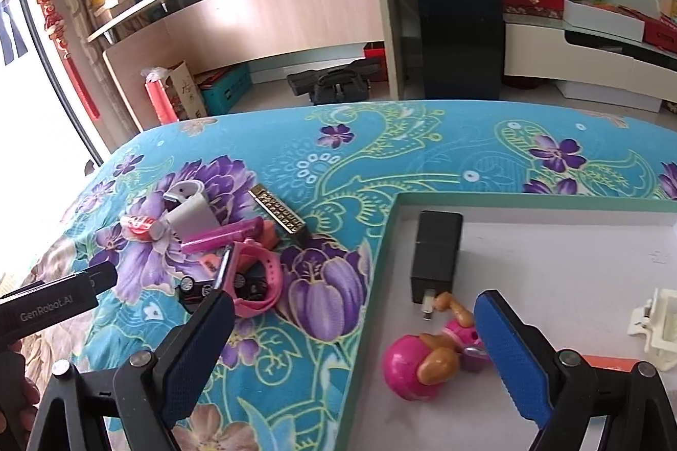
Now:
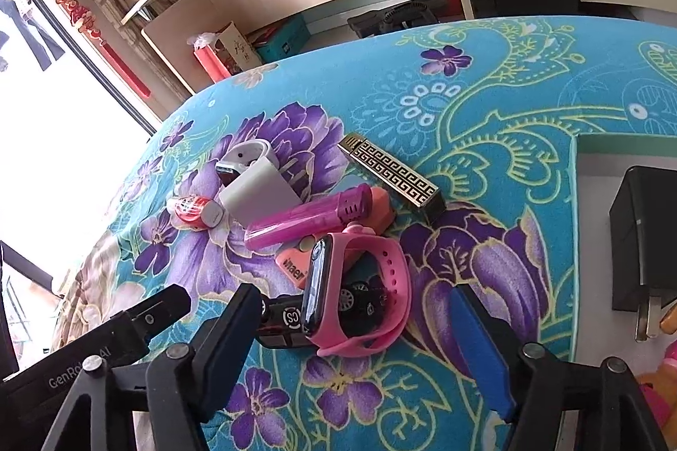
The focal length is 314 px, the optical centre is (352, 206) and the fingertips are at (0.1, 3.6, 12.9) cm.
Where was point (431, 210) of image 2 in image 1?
[301, 238]
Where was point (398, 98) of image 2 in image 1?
[296, 162]
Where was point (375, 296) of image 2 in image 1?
[258, 282]
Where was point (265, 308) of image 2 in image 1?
[190, 288]
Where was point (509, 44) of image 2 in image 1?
[386, 125]
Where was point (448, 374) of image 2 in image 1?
[301, 335]
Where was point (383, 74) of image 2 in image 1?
[290, 142]
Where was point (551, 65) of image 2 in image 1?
[412, 143]
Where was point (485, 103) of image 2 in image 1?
[353, 170]
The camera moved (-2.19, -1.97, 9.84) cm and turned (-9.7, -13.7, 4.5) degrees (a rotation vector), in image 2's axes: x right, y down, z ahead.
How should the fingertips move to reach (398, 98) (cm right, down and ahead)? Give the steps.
Same point in image 1: (296, 162)
Lens distortion: too large to triangulate
Estimated depth ≈ 22.9 cm
Right of the camera ≈ 3.5 cm
Down from the camera ≈ -8.3 cm
Offset = (right, down, depth) - fingertips = (3.5, -8.3, 22.9) - (0.1, 3.6, 12.9) = (3.4, -11.9, 10.0) cm
If I closed now, would that point be between the fingertips? no
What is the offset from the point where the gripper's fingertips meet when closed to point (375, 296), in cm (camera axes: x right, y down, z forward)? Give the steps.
Same point in image 1: (258, 282)
Lens distortion: small
Without the rotation = (258, 282) rotated by (9.7, 13.7, -4.5) degrees = (341, 229)
Parallax in y = 229 - 296 = -67 px
Pixels from centre = 229 - 206 = 23 px
Depth = (focal length · move down - pixels from centre · move ahead) / parallax = (314 · (-1.97) - 23 · 9.84) / (-67) = (-618.58 - 226.32) / (-67) = -844.9 / (-67) = 12.6 cm
Right of the camera = (x - centre x) · depth / focal length = (375 - 352) · 12.6 / 314 = 0.9 cm
Down from the camera = (y - centre y) · depth / focal length = (296 - 206) · 12.6 / 314 = 3.6 cm
Offset = (right, down, depth) - fingertips = (0.9, 3.6, 12.6) - (0.1, 3.6, 12.9) = (0.8, 0.0, -0.3) cm
If I closed now, would that point be between the fingertips? yes
